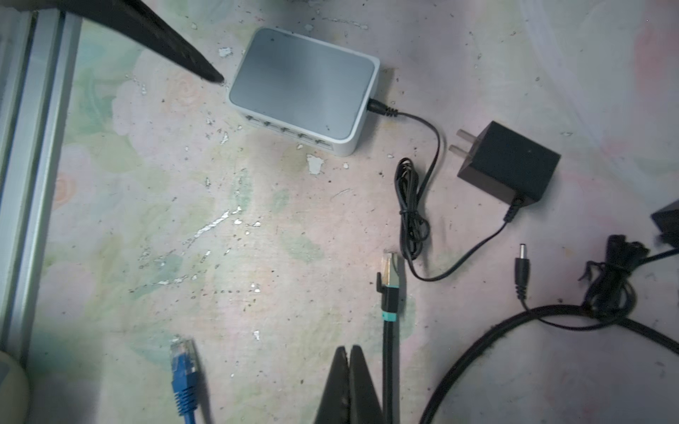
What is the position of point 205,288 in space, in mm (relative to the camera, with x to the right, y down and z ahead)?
(-108, 48, 185)

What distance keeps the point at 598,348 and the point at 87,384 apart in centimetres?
37.1

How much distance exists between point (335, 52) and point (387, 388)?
23.3 cm

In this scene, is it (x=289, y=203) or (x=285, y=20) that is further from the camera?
(x=285, y=20)

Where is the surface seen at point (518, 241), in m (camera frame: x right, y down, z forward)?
(0.127, 0.013, 0.175)

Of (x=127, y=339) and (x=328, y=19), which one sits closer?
(x=127, y=339)

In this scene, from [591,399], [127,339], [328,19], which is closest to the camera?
[591,399]

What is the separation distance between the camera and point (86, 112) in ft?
0.71

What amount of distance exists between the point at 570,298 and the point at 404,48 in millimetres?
220

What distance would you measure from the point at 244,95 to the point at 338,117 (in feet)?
0.25

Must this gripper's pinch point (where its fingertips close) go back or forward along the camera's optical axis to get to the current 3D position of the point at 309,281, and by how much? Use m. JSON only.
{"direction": "forward", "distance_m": 0.086}

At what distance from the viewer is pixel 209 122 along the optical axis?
8.10 inches

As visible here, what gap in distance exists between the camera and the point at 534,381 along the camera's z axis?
0.529 feet

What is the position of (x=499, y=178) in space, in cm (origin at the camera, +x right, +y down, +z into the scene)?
(10.2, -2.7, 15.8)

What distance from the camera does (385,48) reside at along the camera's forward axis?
0.20m

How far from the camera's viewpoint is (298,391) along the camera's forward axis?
17.0cm

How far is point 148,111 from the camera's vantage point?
0.21m

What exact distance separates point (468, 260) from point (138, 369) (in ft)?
0.85

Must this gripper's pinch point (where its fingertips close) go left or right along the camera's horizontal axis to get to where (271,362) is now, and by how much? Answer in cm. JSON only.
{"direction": "left", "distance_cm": 5.3}

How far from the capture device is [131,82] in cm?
21.7

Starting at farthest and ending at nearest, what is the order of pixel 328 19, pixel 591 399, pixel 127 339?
pixel 328 19 → pixel 127 339 → pixel 591 399

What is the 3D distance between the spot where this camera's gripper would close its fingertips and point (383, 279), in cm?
8.4

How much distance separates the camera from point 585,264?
0.17 meters

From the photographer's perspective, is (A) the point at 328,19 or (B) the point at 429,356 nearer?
(B) the point at 429,356

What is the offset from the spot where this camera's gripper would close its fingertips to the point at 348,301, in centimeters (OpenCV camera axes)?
(0.4, 0.5, 8.2)

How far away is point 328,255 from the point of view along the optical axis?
7.18 inches
